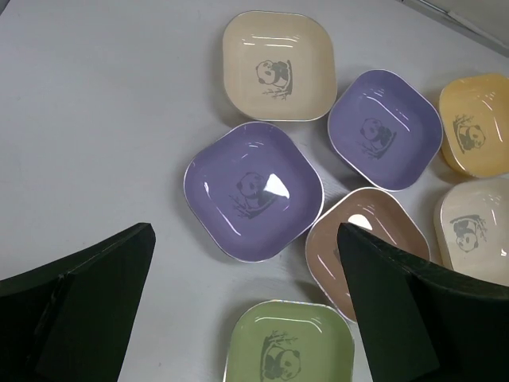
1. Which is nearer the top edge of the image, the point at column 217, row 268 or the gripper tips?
The gripper tips are nearer the top of the image than the point at column 217, row 268.
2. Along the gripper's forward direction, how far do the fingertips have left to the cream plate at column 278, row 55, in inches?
Counting only the direction the gripper points, the cream plate at column 278, row 55 is ahead of the jaw tips by 12.8 in.
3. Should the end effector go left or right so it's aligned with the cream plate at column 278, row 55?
Measured against the claw, the cream plate at column 278, row 55 lies right.
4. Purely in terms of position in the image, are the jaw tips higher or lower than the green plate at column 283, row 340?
The jaw tips are higher in the image.
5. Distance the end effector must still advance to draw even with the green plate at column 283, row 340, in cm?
To be level with the green plate at column 283, row 340, the gripper must still advance 1.7 cm.
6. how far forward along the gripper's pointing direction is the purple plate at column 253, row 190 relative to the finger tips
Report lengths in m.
Projected onto the approach axis, the distance from the fingertips to the purple plate at column 253, row 190 comes to 0.166 m.
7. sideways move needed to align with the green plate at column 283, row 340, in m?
In the left-right direction, the green plate at column 283, row 340 is displaced from the claw by 0.038 m right.
